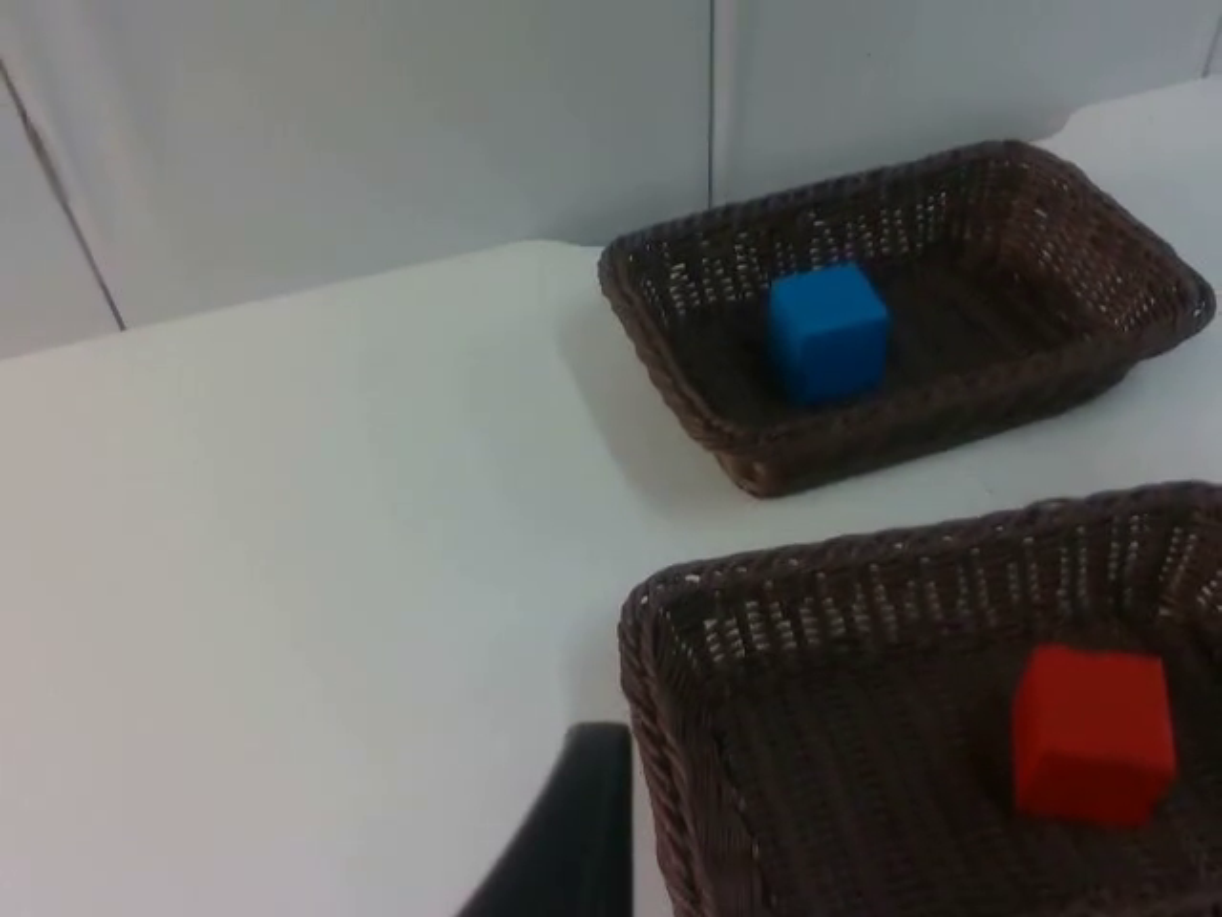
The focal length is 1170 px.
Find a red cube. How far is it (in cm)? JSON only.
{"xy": [1089, 734], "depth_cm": 44.3}
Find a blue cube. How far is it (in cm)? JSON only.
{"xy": [825, 331], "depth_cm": 60.4}
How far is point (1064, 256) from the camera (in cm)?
68.5
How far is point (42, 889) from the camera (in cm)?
48.7
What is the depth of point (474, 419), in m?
0.67
